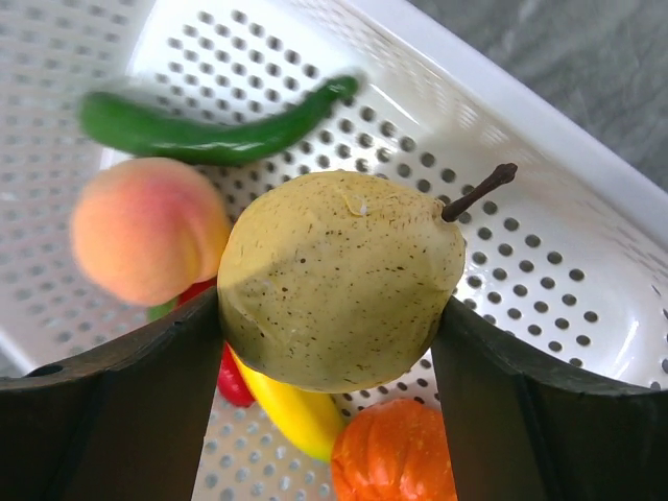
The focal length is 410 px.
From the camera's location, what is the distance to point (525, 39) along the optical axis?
167 mm

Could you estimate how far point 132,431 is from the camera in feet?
0.267

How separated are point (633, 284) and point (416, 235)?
11.9 cm

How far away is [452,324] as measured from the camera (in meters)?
0.116

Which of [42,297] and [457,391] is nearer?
[457,391]

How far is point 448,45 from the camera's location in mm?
101

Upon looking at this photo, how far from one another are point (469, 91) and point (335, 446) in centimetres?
18.7

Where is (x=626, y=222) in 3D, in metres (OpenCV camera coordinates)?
(0.071, -0.006, 0.101)

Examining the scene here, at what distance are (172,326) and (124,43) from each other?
0.638 ft

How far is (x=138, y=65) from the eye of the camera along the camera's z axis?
0.233 metres

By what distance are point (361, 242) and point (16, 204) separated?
23.2cm

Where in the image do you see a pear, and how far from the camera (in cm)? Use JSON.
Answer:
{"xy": [339, 276], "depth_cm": 10.8}

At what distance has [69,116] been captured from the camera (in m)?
0.233

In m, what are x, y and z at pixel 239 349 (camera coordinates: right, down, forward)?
(-0.031, 0.030, 0.123)

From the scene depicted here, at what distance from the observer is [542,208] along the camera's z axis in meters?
0.180

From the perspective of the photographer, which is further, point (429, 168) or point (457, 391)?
point (429, 168)

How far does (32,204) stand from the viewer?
0.242m

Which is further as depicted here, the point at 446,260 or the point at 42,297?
the point at 42,297
